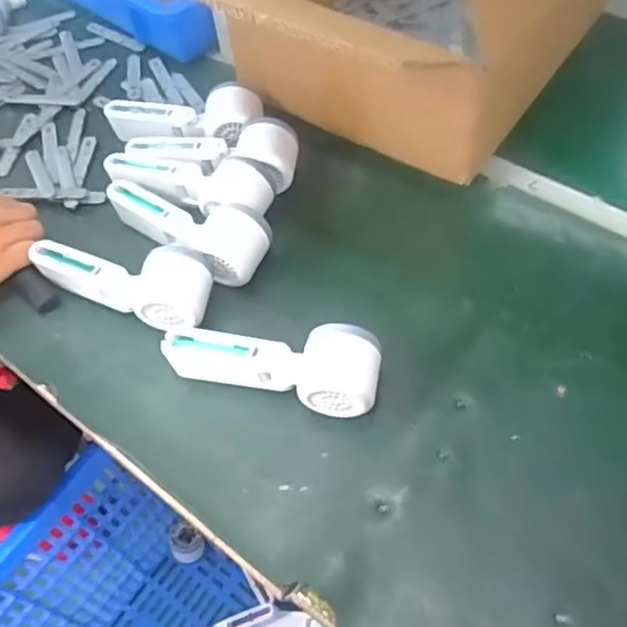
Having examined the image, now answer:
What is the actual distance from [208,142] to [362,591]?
426 millimetres

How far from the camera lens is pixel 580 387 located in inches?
19.81

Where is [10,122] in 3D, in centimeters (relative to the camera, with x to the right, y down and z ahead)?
(-34.2, -21.5, 73.0)

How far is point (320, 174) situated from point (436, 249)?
151 mm

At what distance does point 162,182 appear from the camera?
2.008 ft

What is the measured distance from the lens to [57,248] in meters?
0.572

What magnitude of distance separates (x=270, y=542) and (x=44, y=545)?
1.781ft

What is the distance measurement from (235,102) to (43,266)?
0.247 metres

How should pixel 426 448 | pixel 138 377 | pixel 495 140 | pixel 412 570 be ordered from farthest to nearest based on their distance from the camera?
1. pixel 495 140
2. pixel 138 377
3. pixel 426 448
4. pixel 412 570

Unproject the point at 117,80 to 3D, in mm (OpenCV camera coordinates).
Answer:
(-231, -276, 760)

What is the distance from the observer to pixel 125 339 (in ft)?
1.835

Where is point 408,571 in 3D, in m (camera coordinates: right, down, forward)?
(0.064, 0.173, 0.436)

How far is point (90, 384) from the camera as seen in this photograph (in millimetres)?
538

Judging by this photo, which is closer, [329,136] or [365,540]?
[365,540]

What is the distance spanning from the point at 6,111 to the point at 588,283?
65.2 cm

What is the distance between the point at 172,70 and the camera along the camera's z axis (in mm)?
762

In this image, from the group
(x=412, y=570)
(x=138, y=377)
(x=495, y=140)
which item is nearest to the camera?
(x=412, y=570)

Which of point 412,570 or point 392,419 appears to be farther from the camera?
point 392,419

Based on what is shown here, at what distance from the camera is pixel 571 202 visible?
59.2 cm

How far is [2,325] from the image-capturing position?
0.576 m

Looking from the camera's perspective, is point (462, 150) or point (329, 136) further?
point (329, 136)

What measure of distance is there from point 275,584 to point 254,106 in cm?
45.0

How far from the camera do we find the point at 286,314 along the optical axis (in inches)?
22.53
